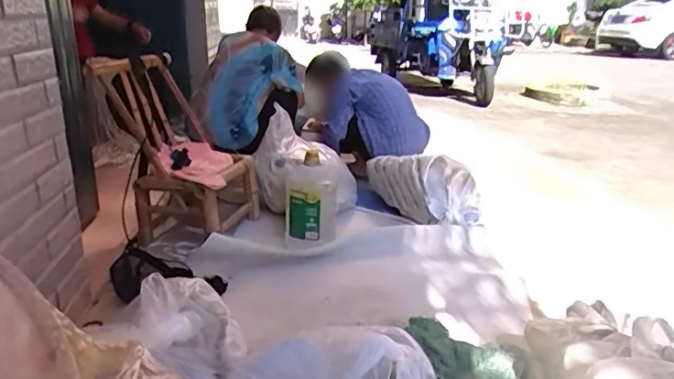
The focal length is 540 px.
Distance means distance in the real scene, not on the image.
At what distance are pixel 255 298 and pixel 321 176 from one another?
1.449ft

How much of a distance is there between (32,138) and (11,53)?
7.02 inches

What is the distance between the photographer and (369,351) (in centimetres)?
85.0

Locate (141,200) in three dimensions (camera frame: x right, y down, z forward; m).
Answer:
(-0.642, 0.035, 1.769)

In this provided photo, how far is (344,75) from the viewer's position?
102.67 inches

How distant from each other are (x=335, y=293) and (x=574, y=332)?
0.677 meters

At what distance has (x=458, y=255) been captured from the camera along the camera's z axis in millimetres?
1908

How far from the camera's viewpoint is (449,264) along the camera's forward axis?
5.883ft

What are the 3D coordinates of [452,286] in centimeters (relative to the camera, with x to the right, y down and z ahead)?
(35.6, 29.7, 165.6)

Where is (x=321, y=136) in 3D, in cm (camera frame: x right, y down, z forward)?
(-7.5, -26.2, 268.0)

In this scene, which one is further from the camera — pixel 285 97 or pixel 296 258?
pixel 285 97

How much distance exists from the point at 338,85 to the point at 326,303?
51.90 inches

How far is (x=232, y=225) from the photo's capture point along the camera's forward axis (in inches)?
83.02

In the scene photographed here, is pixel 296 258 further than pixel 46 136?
Yes

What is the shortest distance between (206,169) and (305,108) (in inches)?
38.37

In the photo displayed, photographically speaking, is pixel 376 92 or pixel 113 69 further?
pixel 376 92

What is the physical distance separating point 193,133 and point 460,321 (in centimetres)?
118.4

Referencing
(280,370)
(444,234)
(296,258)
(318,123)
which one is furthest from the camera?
(318,123)

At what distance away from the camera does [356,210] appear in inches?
85.01

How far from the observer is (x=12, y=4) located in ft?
3.543

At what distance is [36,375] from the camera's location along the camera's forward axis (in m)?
0.225

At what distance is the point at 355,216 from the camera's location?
2.132 m

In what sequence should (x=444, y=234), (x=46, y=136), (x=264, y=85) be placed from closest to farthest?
(x=46, y=136) < (x=444, y=234) < (x=264, y=85)
